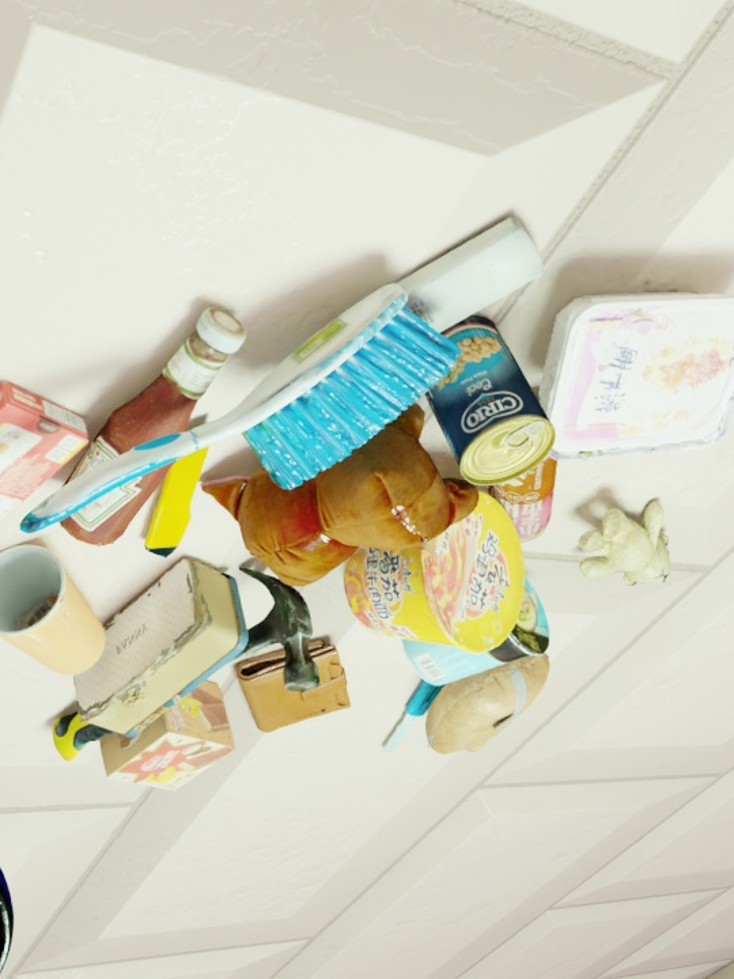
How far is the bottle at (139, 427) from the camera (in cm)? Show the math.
Edges: (235, 316), (72, 535)
True size across the line of sight ≈ 19.8 cm
Apparent size = √((235 - 72)² + (535 - 316)²) = 273 px
Focal length ≈ 1250 px
Distance from the camera = focal length · true size / apparent size = 1250 · 19.8 / 273 = 90.7 cm
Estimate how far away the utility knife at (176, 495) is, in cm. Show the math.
Edges: (192, 452), (162, 556)
True size across the line of sight ≈ 8.7 cm
Apparent size = √((192 - 162)² + (556 - 452)²) = 108 px
Distance from the camera = focal length · true size / apparent size = 1250 · 8.7 / 108 = 100.7 cm
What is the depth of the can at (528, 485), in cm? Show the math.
Edges: (531, 414), (516, 529)
True size across the line of sight ≈ 10.0 cm
Apparent size = √((531 - 516)² + (529 - 414)²) = 116 px
Distance from the camera = focal length · true size / apparent size = 1250 · 10.0 / 116 = 107.8 cm
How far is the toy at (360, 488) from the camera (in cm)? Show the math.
Edges: (255, 558), (464, 481)
True size across the line of sight ≈ 17.5 cm
Apparent size = √((464 - 255)² + (558 - 481)²) = 223 px
Distance from the camera = focal length · true size / apparent size = 1250 · 17.5 / 223 = 98.1 cm
